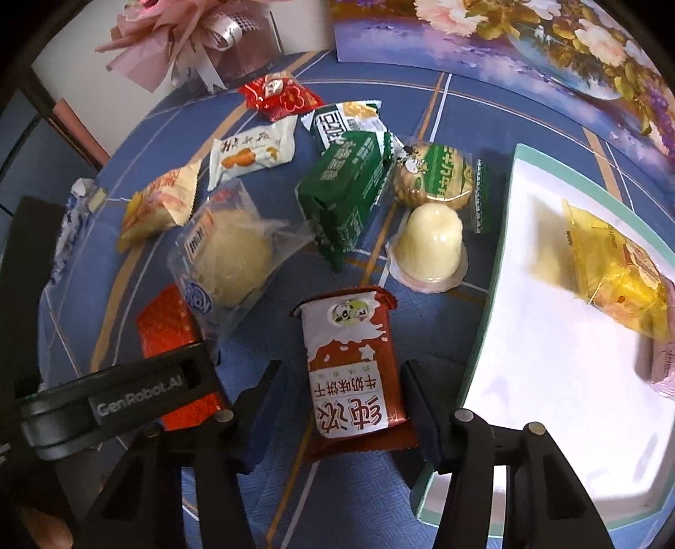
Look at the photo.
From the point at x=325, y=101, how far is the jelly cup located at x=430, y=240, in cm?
That's roughly 21.9 cm.

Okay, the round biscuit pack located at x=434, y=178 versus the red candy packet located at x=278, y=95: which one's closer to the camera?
The round biscuit pack is the nearer one.

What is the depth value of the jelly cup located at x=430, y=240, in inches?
I'd say 4.5 in.

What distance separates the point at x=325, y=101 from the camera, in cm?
The depth is 21.9 cm.

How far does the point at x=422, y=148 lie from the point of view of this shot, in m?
The depth is 0.143 m.

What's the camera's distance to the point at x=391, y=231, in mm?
The camera is 154 mm from the point at x=391, y=231.

